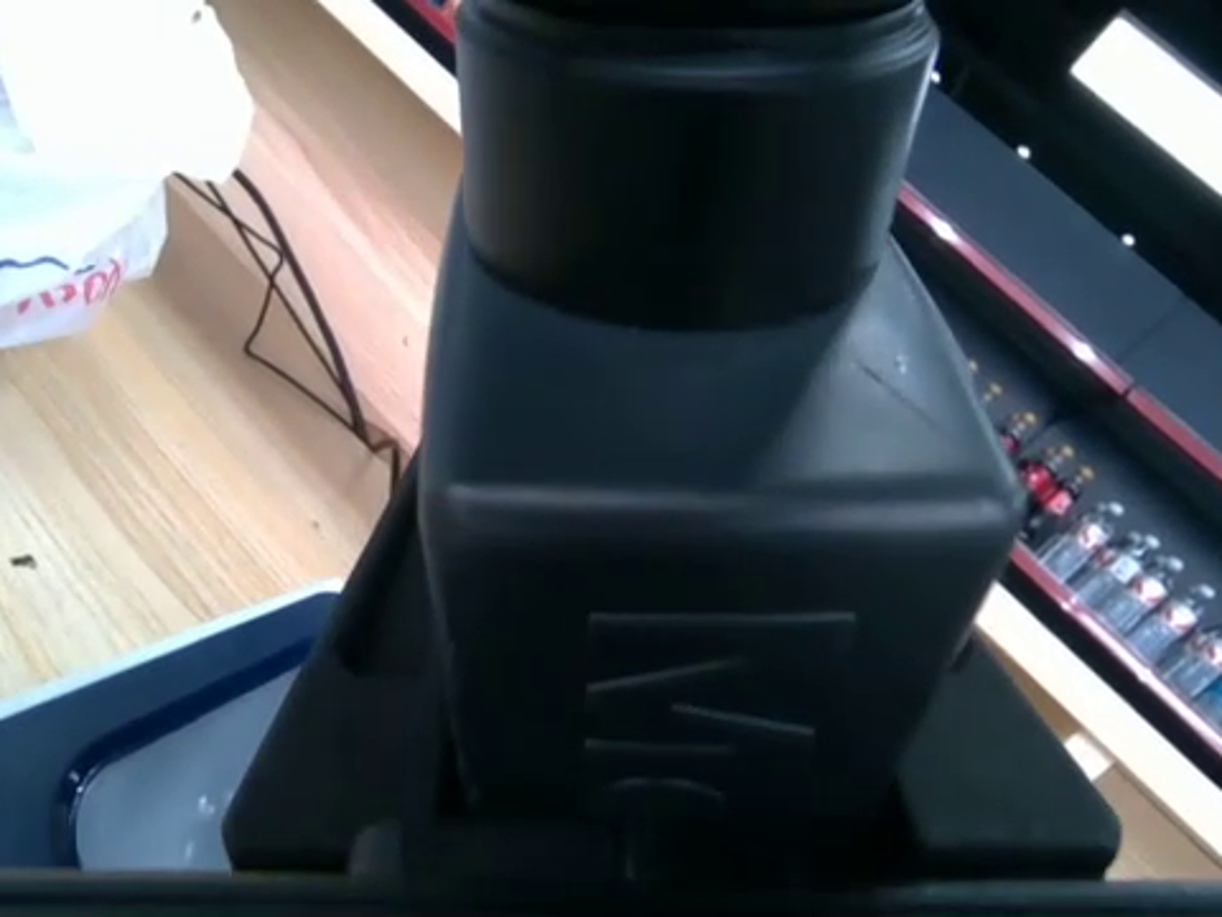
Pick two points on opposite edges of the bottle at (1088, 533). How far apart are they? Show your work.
Actual span ≈ 19.3 cm
Edges: (1049, 568), (1122, 504)
Span in pixels = √((1122 − 1049)² + (568 − 504)²) = 97 px
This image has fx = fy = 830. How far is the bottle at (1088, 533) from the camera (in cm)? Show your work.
Distance from the camera = focal length × actual span ÷ span in pixels = 830 × 19.3 ÷ 97 = 165.1 cm
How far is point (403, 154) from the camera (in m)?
0.518
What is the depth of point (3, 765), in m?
0.097
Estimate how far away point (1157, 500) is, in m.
1.588
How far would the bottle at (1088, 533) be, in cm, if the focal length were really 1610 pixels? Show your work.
Distance from the camera = focal length × actual span ÷ span in pixels = 1610 × 19.3 ÷ 97 = 320.3 cm
